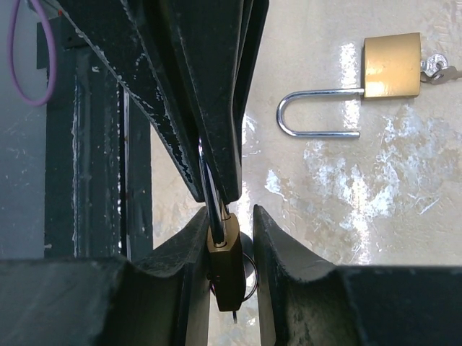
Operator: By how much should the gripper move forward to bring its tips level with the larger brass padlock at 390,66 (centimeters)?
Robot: 15.2
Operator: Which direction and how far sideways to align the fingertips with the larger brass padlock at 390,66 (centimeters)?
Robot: right by 13.6
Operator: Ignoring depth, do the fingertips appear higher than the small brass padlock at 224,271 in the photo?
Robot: yes
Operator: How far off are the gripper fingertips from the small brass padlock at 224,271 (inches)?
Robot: 2.1
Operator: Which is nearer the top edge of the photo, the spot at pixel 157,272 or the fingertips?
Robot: the fingertips
